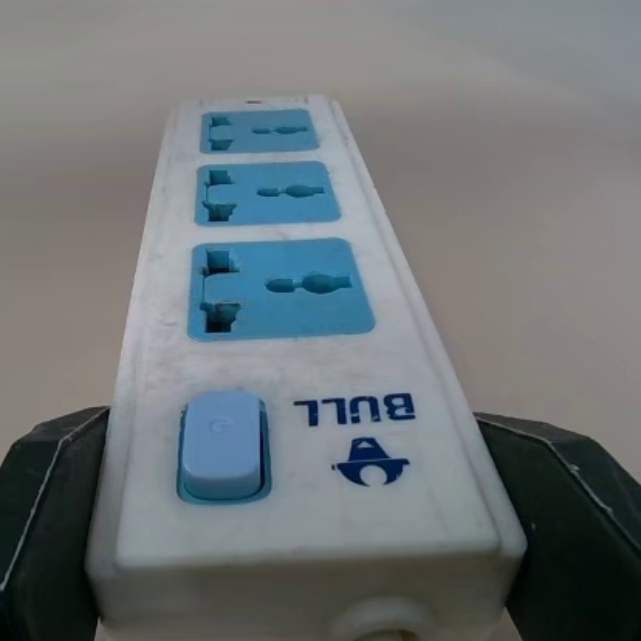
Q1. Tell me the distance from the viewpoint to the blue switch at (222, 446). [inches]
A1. 3.1 inches

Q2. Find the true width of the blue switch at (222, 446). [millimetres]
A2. 11 millimetres

